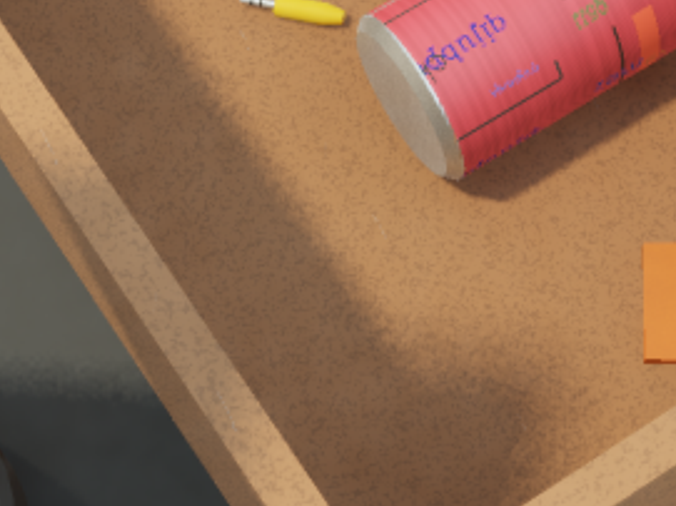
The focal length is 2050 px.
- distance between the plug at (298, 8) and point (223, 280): 11 cm
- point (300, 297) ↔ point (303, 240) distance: 2 cm
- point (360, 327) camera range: 73 cm
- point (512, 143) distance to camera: 72 cm
